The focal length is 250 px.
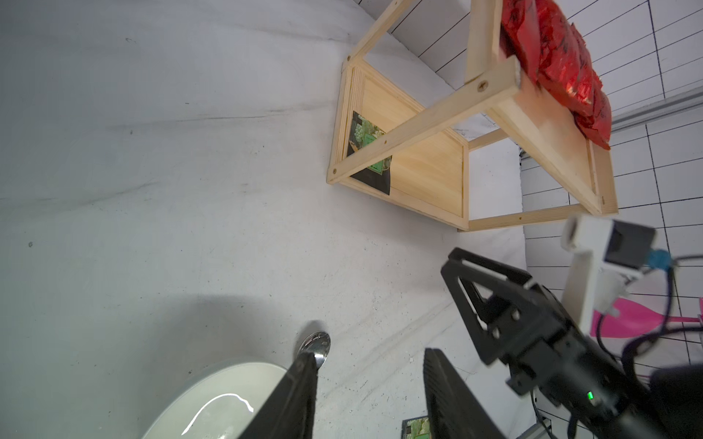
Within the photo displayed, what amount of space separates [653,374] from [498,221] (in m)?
0.32

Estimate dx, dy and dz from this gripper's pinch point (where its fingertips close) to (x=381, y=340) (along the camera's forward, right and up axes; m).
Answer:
(0.253, 0.025, -0.108)

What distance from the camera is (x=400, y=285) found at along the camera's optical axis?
1.259 feet

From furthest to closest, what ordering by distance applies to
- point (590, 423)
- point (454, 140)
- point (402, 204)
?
point (454, 140), point (402, 204), point (590, 423)

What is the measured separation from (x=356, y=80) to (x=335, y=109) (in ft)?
0.16

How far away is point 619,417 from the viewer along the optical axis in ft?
0.52

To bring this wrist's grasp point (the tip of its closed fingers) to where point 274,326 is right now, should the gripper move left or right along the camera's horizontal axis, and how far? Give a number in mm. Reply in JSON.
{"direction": "left", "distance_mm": 94}

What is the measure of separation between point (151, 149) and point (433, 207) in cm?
37.1

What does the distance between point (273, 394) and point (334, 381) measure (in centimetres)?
26.3

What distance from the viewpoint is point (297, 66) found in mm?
316

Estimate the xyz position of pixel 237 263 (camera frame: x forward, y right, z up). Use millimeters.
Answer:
(246, -126, -40)

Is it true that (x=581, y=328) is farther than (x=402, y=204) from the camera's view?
No

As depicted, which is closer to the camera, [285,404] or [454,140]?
[285,404]

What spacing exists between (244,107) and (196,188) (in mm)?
99

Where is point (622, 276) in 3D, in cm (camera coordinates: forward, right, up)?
(16.4, 17.2, -3.5)

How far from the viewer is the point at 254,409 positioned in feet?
0.79

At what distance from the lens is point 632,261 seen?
0.534 feet

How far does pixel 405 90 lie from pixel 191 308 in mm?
443

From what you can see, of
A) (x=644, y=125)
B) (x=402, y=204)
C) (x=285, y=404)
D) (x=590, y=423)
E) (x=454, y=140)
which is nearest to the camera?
(x=285, y=404)

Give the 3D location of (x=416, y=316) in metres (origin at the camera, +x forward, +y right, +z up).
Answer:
(0.398, 0.086, -0.145)

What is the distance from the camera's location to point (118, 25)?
0.21 m

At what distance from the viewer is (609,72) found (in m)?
0.52

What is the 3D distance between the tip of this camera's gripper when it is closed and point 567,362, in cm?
15.9

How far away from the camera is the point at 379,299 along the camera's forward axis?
35.3cm

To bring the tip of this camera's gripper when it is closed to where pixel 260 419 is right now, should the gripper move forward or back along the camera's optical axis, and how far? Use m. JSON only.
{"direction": "back", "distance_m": 0.033}

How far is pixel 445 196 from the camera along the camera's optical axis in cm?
44.9

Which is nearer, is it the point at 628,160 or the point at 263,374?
the point at 263,374
